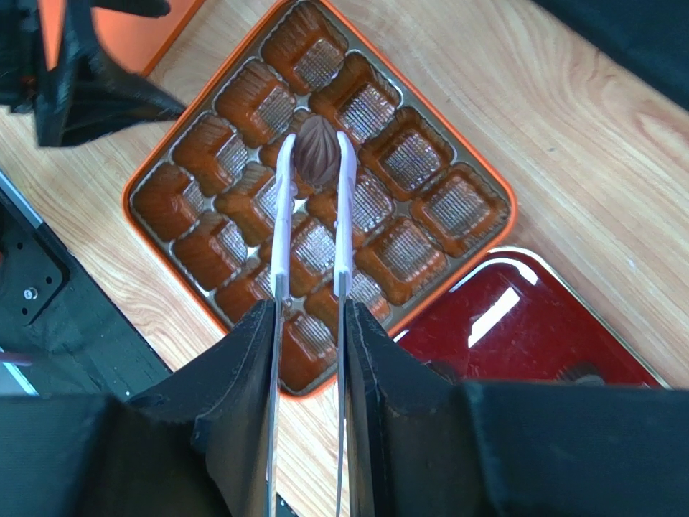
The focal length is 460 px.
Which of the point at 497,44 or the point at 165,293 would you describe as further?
the point at 165,293

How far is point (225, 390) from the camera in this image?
0.076 metres

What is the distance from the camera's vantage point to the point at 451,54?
0.299 meters

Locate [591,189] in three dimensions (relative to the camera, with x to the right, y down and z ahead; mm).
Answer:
(150, -42, 293)

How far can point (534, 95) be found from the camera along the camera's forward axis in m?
0.293

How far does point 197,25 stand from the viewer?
32.7 centimetres

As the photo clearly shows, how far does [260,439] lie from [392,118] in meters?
0.217

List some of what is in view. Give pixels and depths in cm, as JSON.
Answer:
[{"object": "orange square box", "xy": [136, 185], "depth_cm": 29.0}]

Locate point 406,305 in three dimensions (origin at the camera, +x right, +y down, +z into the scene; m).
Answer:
(0.035, 0.027, 0.273)

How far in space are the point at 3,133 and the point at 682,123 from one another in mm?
496

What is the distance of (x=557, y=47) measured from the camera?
0.942 feet

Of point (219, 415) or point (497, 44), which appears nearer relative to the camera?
point (219, 415)

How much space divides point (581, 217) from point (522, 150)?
0.181ft

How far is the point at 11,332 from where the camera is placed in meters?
0.388

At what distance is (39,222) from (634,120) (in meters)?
0.442

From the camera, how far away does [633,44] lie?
271mm

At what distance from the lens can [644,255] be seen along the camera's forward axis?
0.959 feet

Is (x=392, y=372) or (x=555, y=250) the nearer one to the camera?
(x=392, y=372)
